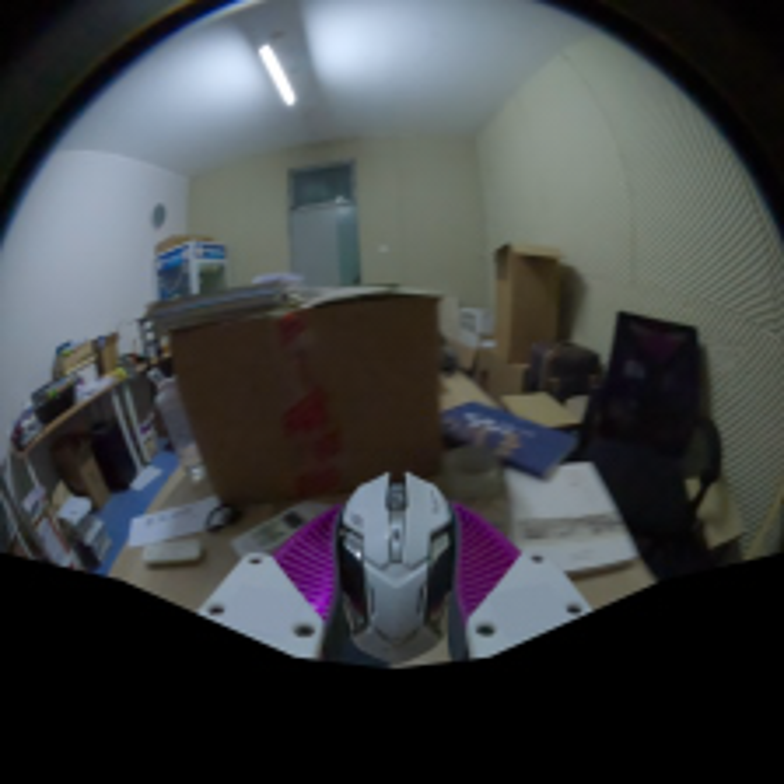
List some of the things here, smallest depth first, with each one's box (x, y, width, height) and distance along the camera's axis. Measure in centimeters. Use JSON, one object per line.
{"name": "white paper sheet", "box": [126, 497, 94, 49], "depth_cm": 38.5}
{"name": "brown cardboard box", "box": [172, 294, 269, 210], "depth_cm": 44.4}
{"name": "clear plastic bottle", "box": [150, 371, 56, 112], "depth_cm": 49.2}
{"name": "blue book", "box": [441, 402, 137, 74], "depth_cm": 53.4}
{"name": "black bag", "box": [525, 343, 77, 59], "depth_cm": 156.3}
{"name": "white paper sheet", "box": [130, 466, 31, 24], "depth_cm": 164.3}
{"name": "brown cardboard box", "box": [494, 245, 66, 119], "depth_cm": 182.4}
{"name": "brown cardboard box", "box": [476, 346, 52, 56], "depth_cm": 225.7}
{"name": "grey door", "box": [290, 164, 70, 123], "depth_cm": 323.2}

